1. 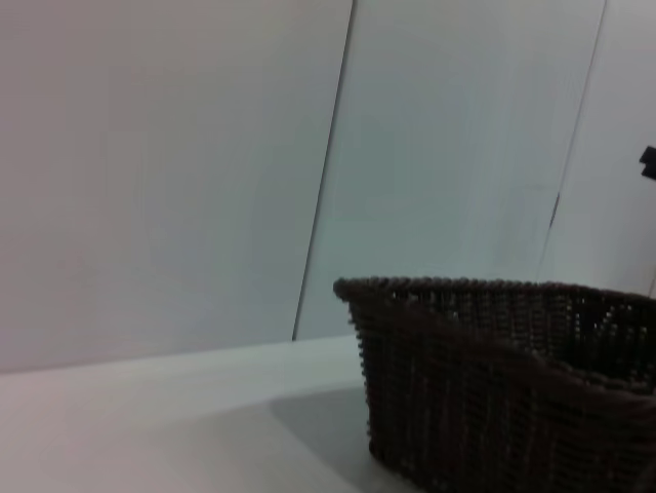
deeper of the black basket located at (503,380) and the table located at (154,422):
the table
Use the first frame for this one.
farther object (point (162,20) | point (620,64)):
point (620,64)
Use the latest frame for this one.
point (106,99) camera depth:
0.408 m
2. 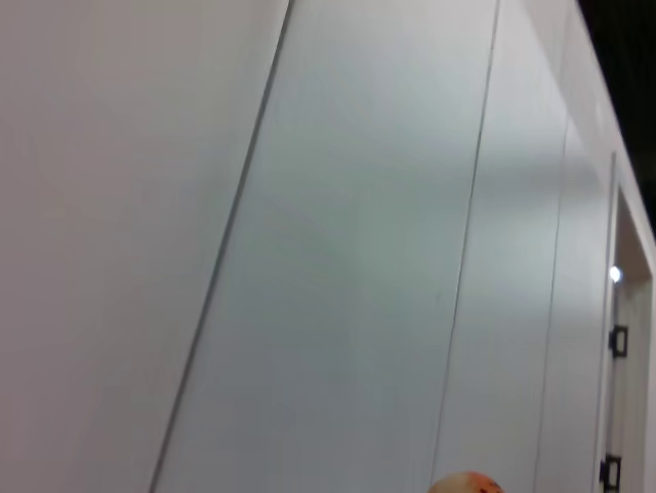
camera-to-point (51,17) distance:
0.212 m
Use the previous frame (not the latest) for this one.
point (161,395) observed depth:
0.434 m
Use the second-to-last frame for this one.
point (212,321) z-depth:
0.514 m
